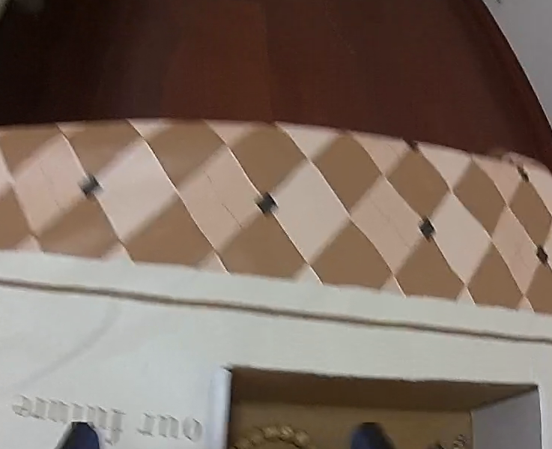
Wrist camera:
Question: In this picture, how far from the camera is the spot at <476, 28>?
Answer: Roughly 137.0 centimeters.

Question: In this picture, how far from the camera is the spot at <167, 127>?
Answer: Roughly 32.8 centimeters.

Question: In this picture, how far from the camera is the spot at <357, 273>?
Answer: Roughly 30.0 centimeters.

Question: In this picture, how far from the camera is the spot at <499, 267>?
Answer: Roughly 32.9 centimeters.

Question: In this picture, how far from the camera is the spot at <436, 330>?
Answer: Roughly 29.2 centimeters.

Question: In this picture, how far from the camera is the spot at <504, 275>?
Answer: Roughly 32.7 centimeters.

